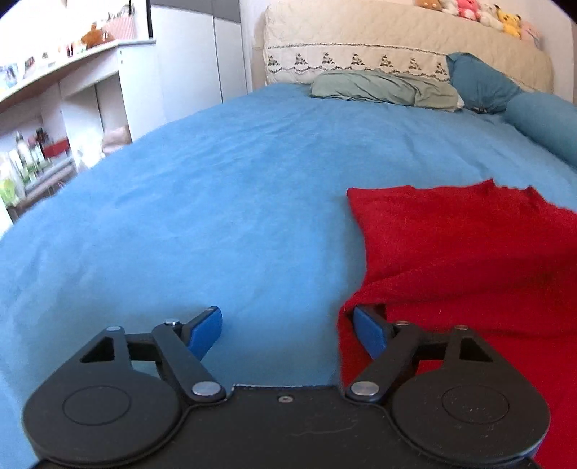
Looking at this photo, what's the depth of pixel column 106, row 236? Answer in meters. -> 0.216 m
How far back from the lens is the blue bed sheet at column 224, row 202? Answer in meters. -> 0.253 m
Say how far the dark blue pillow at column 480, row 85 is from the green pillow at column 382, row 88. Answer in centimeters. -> 58.5 cm
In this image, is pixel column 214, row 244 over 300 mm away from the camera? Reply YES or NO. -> NO
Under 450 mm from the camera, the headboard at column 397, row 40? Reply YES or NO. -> NO
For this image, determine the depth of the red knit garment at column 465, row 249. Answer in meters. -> 0.160 m
